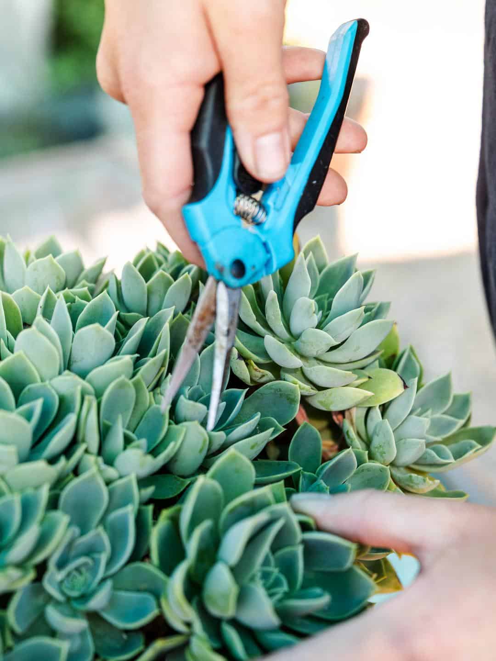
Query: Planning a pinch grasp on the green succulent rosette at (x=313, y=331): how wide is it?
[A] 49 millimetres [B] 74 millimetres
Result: B
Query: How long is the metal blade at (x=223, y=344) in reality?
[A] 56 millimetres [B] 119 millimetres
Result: A
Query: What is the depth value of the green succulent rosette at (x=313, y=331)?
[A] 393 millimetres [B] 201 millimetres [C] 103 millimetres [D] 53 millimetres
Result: A
